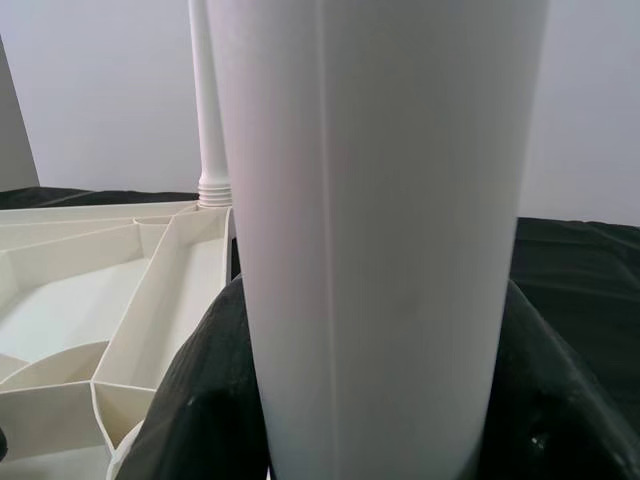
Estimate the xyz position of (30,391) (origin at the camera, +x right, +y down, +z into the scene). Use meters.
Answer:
(-0.110, 0.060, 0.152)

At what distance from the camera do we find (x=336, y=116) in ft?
0.161

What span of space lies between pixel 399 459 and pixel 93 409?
146mm

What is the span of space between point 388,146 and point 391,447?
40 mm

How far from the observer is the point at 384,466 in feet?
0.183

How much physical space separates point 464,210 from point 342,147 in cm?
1.9

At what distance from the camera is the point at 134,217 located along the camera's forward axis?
0.382 m

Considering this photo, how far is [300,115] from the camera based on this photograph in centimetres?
5.0

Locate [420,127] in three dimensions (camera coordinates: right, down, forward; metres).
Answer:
(0.012, -0.013, 0.049)

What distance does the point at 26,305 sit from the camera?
276 millimetres

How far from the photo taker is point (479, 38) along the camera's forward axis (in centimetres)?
4.7

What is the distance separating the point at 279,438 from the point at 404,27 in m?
0.058

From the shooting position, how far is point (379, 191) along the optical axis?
0.170 feet

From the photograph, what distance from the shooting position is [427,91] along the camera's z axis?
1.88 inches

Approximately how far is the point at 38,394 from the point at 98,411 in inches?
1.13

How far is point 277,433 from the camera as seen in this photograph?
6.0 centimetres

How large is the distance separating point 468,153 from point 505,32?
0.048 feet

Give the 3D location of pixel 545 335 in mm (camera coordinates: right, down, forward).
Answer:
(34, 16, 61)
